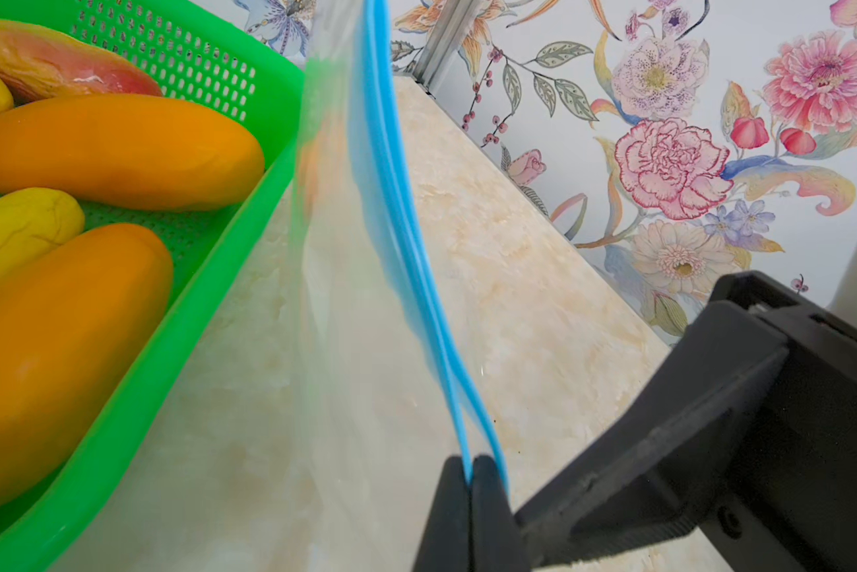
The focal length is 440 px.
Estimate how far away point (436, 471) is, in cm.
22.1
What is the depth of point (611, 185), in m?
0.694
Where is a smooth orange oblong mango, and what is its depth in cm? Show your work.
Position in the image: (132, 152)
Endpoints: (112, 204), (122, 95)
Span in pixels = √((122 − 112)² + (204 − 95)²) = 109 px
Real span ≈ 6.8 cm
Distance = focal length × real span / span in pixels = 440 × 6.8 / 109 = 27.4 cm
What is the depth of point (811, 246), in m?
0.570
